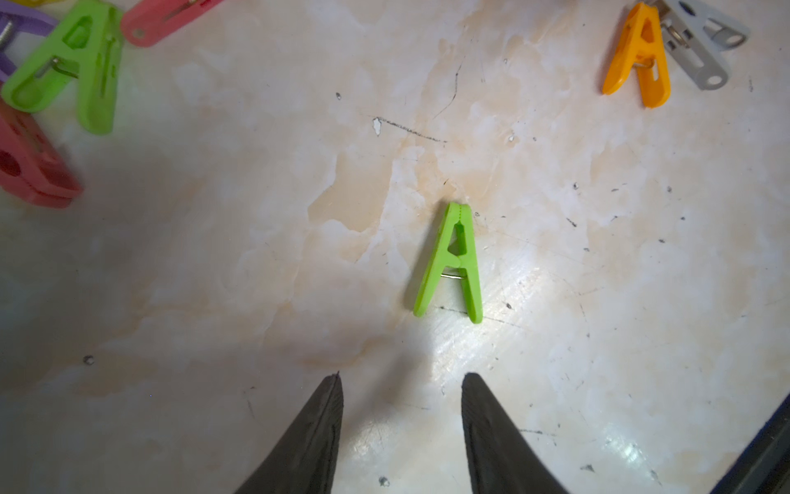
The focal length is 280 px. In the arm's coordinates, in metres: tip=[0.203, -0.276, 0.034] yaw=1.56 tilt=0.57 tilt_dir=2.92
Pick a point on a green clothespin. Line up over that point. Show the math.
Green clothespin: at (453, 260)
Going straight down, the gripper lands at: (389, 368)
Error right in the picture ≈ 0.027 m
Error up in the picture ≈ 0.044 m
Picture right, in the arm's axes = (cos(yaw), sin(yaw)) = (cos(1.56), sin(1.56)) = (0.011, 1.000)
Picture up, in the arm's axes = (-sin(yaw), cos(yaw)) = (-1.000, 0.011)
Move = error right · picture right + error up · picture up = 0.027 · (0.011, 1.000) + 0.044 · (-1.000, 0.011) = (-0.044, 0.027) m
Goal = tip + move = (0.203, -0.276) + (-0.044, 0.027) = (0.159, -0.249) m
Length of the move = √((-0.044)² + 0.027²) = 0.052 m
Lined up before the move (within 0.02 m)? 0.052 ≥ 0.02, so no
